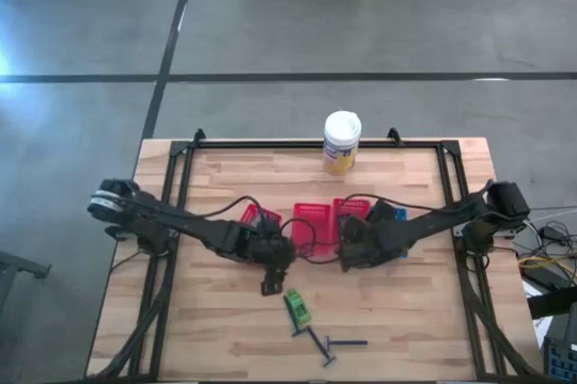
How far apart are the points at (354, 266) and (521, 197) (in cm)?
36.8
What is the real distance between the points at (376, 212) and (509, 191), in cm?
30.2
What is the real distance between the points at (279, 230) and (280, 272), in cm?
10.7
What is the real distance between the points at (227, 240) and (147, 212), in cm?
16.1
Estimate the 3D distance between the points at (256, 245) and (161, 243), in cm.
33.9
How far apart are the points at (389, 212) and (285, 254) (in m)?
0.298
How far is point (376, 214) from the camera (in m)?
0.871
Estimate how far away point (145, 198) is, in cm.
65.8
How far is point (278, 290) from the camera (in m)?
0.814
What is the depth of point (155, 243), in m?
0.889
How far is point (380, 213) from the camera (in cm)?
87.1
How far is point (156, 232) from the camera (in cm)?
89.6
